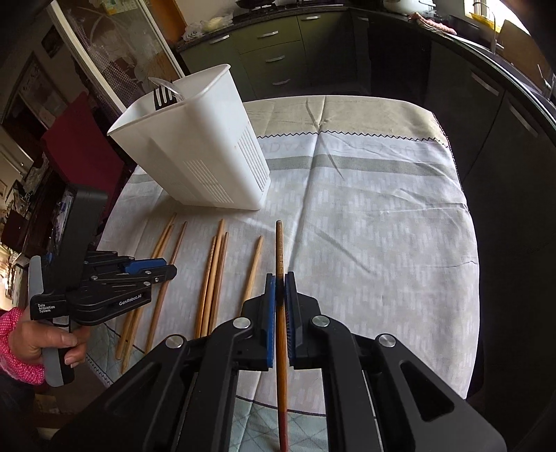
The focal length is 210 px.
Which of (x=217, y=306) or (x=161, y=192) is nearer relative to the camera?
(x=217, y=306)

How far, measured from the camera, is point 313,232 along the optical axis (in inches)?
8.81

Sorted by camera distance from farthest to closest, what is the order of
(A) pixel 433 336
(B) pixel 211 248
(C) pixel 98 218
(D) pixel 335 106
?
(D) pixel 335 106 → (B) pixel 211 248 → (A) pixel 433 336 → (C) pixel 98 218

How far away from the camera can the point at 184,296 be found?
228 millimetres

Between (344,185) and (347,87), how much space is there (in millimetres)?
1755

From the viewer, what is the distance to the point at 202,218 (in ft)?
0.896

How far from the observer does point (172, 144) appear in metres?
0.161

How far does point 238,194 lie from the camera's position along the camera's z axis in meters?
0.226

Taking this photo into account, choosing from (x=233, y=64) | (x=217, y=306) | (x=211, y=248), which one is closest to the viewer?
(x=217, y=306)

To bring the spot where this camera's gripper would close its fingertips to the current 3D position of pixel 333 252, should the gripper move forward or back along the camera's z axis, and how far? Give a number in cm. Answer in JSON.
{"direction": "forward", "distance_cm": 7.9}

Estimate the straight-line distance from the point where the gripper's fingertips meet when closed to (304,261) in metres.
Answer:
0.088

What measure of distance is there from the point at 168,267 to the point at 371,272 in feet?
0.733

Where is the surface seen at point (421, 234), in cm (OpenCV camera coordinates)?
(15.5, 0.5, 19.1)

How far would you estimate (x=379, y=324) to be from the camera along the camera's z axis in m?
0.166

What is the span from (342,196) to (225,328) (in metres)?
0.200

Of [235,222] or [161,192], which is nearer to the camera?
[235,222]

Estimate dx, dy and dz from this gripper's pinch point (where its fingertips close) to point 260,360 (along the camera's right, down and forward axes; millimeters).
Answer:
(-7, 11, -61)

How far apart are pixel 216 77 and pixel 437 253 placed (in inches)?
10.16

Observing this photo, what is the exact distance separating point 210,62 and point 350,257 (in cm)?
169.0

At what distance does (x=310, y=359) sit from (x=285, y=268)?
149 mm

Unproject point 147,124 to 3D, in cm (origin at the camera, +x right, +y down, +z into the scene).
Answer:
(-10.7, -8.7, 13.8)

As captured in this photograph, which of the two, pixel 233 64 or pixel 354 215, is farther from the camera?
pixel 233 64

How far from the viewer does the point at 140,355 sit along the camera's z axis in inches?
8.06

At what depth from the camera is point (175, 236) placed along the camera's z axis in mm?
272

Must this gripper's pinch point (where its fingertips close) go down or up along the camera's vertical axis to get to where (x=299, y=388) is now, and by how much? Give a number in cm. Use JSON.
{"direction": "down", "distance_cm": 11.0}

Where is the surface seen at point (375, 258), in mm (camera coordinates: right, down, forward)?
(98, 28, 195)

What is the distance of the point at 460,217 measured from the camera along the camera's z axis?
7.10 inches
